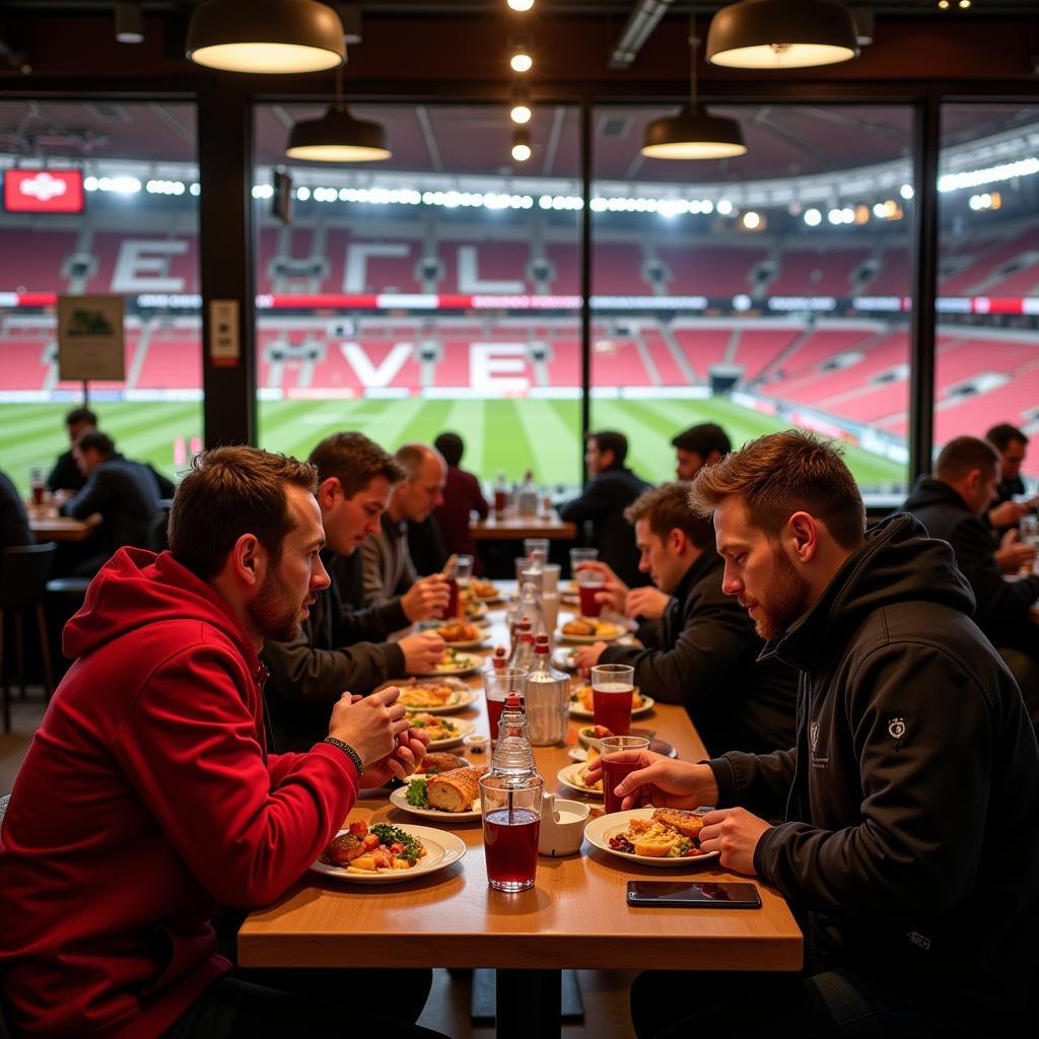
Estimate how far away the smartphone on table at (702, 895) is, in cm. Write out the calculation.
Edges: (626, 893), (760, 896)
Real size: about 20.1 cm
Apparent size = sqrt((760 - 626)^2 + (896 - 893)^2) = 134 px
Focal length: about 1240 px
Distance = focal length * real size / apparent size = 1240 * 20.1 / 134 = 186.0 cm
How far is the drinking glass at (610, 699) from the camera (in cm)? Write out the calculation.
Edges: (612, 663), (612, 735)
Real size: about 15.6 cm
Apparent size = 735 - 663 = 72 px
Distance = focal length * real size / apparent size = 1240 * 15.6 / 72 = 268.7 cm
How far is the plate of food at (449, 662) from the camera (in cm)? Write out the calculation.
Edges: (421, 675), (483, 659)
Real size: about 18.4 cm
Apparent size = sqrt((483 - 421)^2 + (675 - 659)^2) = 64 px
Distance = focal length * real size / apparent size = 1240 * 18.4 / 64 = 356.5 cm
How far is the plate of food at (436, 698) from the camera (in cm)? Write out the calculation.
Edges: (400, 697), (474, 696)
Real size: about 18.5 cm
Apparent size = sqrt((474 - 400)^2 + (697 - 696)^2) = 74 px
Distance = focal length * real size / apparent size = 1240 * 18.5 / 74 = 310.0 cm
